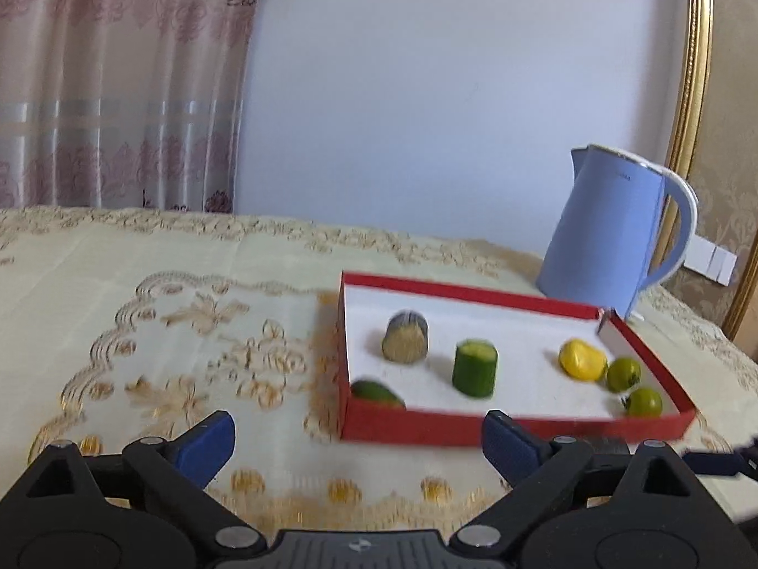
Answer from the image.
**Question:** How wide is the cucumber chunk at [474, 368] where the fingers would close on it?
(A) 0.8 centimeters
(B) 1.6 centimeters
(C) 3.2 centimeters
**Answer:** (C) 3.2 centimeters

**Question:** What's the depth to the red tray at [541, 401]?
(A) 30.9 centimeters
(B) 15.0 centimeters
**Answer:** (A) 30.9 centimeters

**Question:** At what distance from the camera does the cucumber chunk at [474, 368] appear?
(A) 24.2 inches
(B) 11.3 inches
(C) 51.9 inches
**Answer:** (B) 11.3 inches

